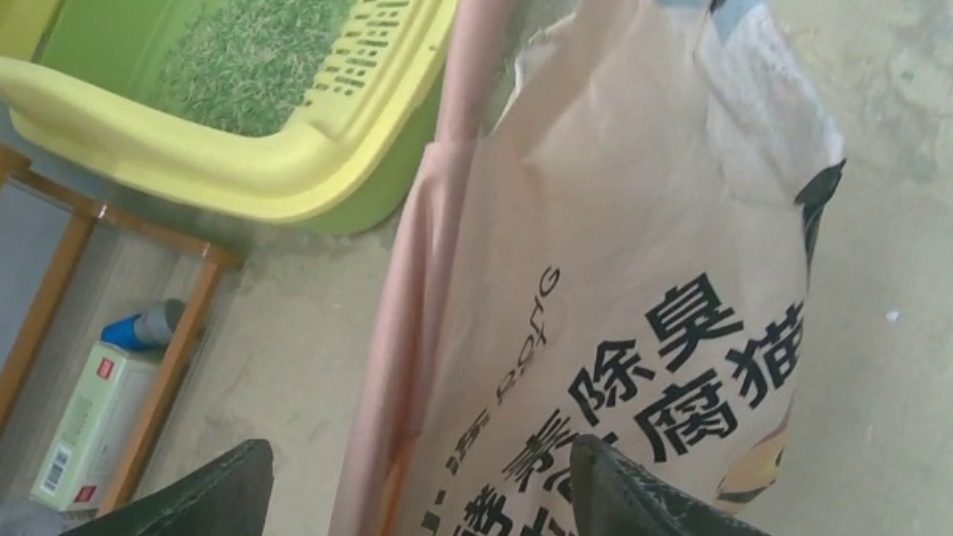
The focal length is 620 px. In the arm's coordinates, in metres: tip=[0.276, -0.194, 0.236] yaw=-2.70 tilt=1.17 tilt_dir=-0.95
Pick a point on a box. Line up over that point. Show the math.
Box: pixel (105, 405)
Where the gripper would land: (591, 500)
Offset right in the picture ≈ -0.307 m
Offset up in the picture ≈ 0.067 m
Picture right, in the arm's axes = (cos(yaw), sin(yaw)) = (cos(-2.70), sin(-2.70)) = (-0.904, -0.427)
Picture up, in the arm's axes = (-sin(yaw), cos(yaw)) = (0.427, -0.904)
Move = offset right × picture right + offset up × picture up = -0.307 × (-0.904, -0.427) + 0.067 × (0.427, -0.904) = (0.306, 0.071) m
Goal = tip + move = (0.276, -0.194) + (0.306, 0.071) = (0.582, -0.123) m
Length of the move = √(0.306² + 0.071²) = 0.314 m
Lined up already (within 0.02 m)? 0.314 ≥ 0.02, so no
